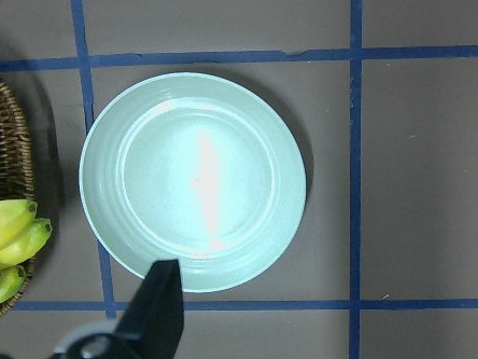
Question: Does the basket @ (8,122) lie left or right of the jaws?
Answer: Left

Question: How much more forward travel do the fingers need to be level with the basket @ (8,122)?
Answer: About 0.287 m

